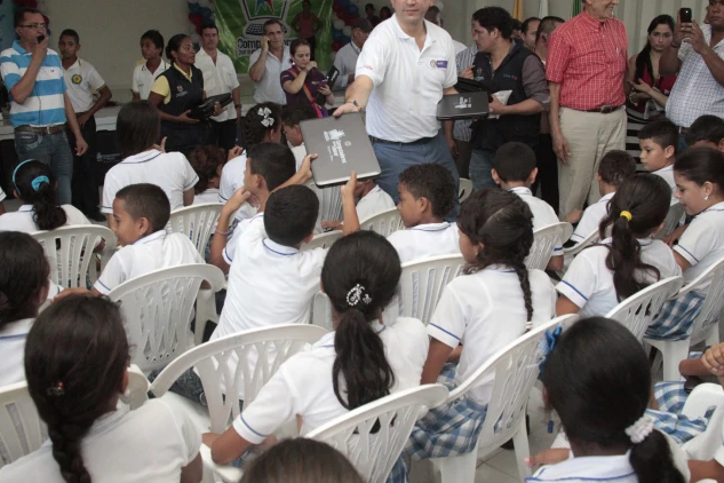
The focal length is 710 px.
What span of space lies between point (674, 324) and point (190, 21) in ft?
33.0

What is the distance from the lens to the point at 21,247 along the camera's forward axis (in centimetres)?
164

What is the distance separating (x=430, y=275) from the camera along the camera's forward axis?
2.35 meters

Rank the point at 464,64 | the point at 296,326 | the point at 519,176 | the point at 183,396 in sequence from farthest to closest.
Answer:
the point at 464,64 > the point at 519,176 > the point at 183,396 > the point at 296,326

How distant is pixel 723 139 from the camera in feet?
10.5

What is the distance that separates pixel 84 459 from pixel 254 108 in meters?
2.94

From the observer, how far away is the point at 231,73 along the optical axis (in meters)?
6.29

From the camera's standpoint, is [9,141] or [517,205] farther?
[9,141]

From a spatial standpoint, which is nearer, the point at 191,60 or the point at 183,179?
the point at 183,179

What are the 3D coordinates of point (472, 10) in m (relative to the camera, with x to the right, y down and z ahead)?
(1.44, -2.99, 9.25)

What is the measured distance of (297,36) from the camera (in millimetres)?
11046

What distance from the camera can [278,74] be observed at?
6300 millimetres

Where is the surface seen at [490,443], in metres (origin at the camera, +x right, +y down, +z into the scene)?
(0.34, 0.53, 1.86)

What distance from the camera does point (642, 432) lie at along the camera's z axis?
1.13 metres

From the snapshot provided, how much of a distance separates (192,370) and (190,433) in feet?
2.48

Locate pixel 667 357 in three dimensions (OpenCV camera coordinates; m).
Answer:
(1.04, 0.40, 2.44)

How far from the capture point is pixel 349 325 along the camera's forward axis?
1.49 m

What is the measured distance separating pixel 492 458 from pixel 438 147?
5.23ft

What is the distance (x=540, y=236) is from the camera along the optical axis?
272 cm

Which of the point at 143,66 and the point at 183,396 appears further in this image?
the point at 143,66

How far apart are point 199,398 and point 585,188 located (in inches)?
120

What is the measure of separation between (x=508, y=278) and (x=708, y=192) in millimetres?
1154

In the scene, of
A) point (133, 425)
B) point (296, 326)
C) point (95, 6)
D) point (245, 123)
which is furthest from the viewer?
point (95, 6)
